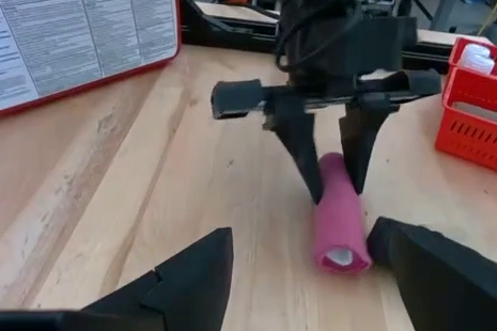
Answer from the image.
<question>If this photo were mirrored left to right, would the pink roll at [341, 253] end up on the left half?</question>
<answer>yes</answer>
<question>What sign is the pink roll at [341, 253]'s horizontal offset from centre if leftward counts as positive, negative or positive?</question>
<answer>negative</answer>
